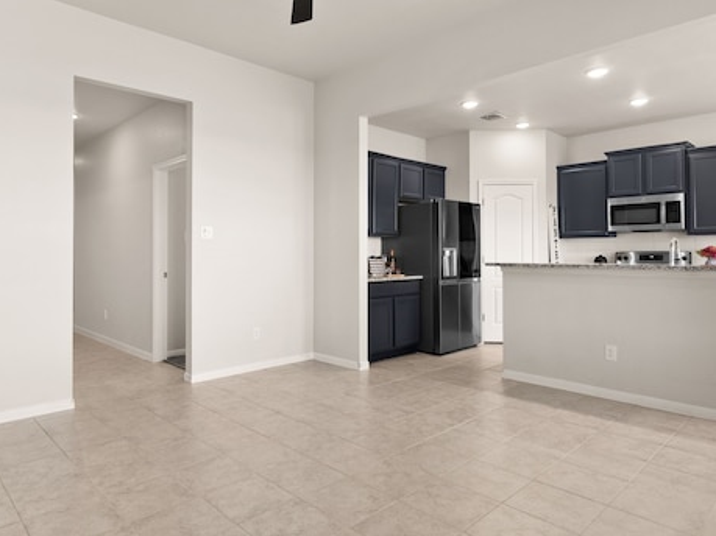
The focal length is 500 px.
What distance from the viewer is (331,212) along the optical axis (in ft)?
17.1

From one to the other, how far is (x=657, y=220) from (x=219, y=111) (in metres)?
5.05

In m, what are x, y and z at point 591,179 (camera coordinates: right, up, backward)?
(2.95, 1.13, -6.61)

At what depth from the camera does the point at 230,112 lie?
4.61 m

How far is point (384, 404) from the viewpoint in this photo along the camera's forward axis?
12.8 feet

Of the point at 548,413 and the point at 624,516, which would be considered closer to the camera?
the point at 624,516

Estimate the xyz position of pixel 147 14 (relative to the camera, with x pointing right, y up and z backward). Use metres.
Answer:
(-1.64, 1.97, -3.70)

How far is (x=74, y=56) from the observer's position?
3560 millimetres

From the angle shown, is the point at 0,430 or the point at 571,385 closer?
the point at 0,430

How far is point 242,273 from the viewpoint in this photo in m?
4.76

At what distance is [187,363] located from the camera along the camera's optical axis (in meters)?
4.45

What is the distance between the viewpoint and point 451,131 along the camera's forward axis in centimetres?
679

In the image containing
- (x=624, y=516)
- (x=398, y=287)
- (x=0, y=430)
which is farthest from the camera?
(x=398, y=287)

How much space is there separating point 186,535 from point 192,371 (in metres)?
2.45

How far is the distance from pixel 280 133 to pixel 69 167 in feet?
6.92

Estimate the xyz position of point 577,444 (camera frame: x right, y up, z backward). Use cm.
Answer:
(131, -106, -319)

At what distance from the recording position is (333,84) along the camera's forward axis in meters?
5.17

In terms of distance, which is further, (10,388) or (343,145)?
(343,145)

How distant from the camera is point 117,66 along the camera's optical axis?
380cm

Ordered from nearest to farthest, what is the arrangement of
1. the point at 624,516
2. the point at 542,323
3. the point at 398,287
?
the point at 624,516 < the point at 542,323 < the point at 398,287

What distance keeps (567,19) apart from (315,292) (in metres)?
3.32

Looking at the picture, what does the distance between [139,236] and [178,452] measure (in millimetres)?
3371

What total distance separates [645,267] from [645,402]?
3.34 ft
